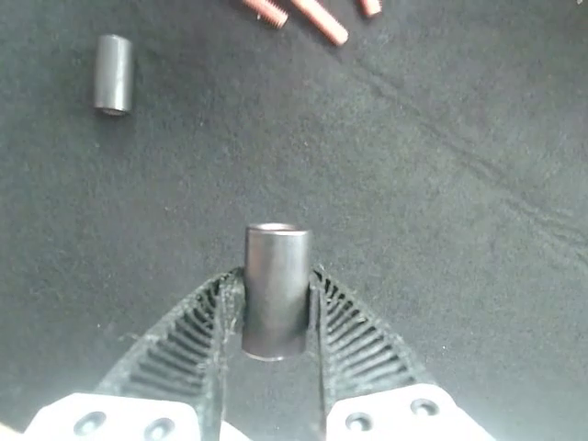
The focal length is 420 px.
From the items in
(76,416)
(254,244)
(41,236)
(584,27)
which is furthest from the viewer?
(584,27)

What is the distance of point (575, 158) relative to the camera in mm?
292

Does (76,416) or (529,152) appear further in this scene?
(529,152)

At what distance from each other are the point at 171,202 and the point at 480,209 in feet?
0.643

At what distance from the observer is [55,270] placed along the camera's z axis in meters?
0.220

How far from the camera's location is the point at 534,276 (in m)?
0.282

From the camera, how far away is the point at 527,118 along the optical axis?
28.5cm

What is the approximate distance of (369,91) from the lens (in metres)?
0.261

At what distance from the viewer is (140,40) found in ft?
0.766

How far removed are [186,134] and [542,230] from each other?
0.241 meters

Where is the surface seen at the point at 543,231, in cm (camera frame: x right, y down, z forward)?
(17.1, 1.2, 28.5)

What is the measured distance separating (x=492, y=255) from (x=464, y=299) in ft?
0.116

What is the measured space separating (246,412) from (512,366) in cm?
17.5

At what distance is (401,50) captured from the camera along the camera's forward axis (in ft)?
0.874

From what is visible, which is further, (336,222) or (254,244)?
(336,222)

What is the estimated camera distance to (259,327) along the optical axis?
122 millimetres

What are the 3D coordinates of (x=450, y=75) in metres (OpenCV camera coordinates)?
(0.104, -0.090, 0.273)

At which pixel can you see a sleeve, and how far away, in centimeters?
[277, 312], 12.1 centimeters
